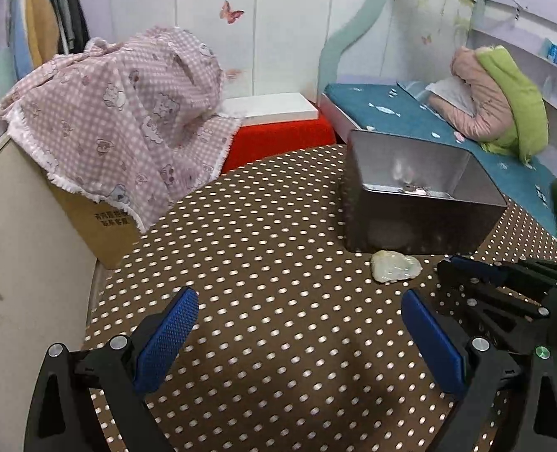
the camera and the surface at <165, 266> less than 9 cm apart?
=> Nope.
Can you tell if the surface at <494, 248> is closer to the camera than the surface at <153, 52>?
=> Yep.
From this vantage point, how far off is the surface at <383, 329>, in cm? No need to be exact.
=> ~16 cm.
